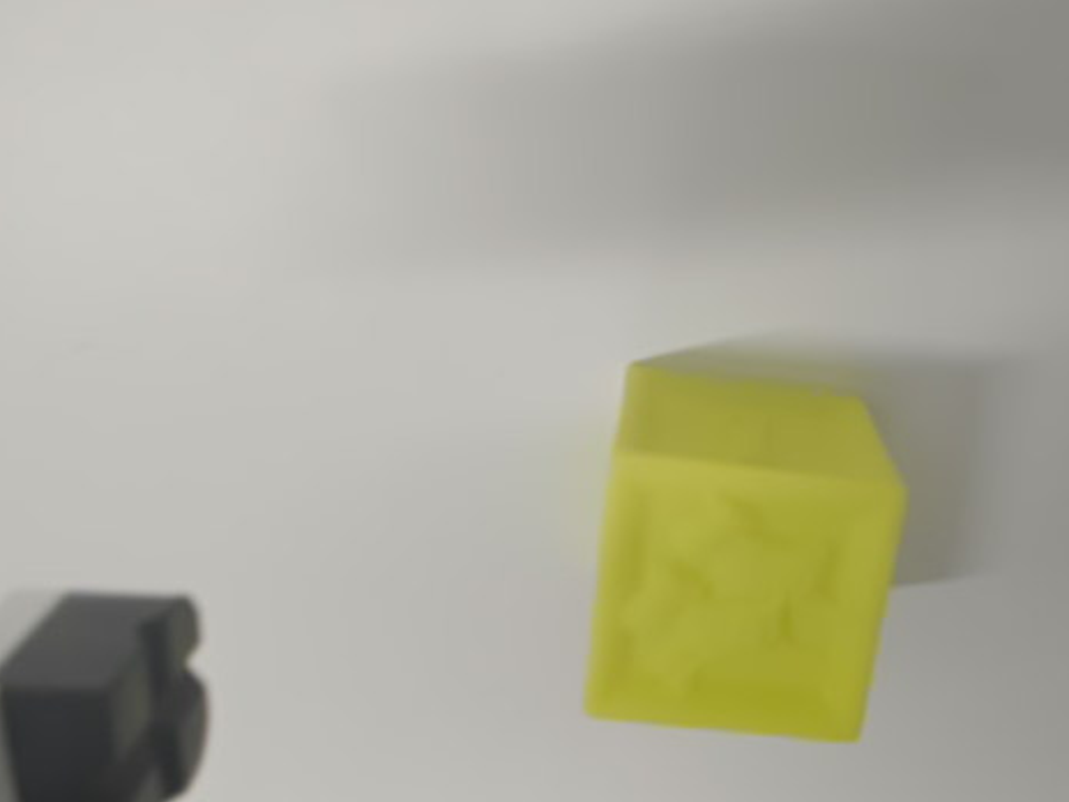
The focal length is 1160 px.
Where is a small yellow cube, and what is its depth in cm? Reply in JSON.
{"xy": [756, 501], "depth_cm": 21.5}
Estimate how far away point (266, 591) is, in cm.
27.9
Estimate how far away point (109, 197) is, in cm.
25.2
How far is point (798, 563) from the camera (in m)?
0.22
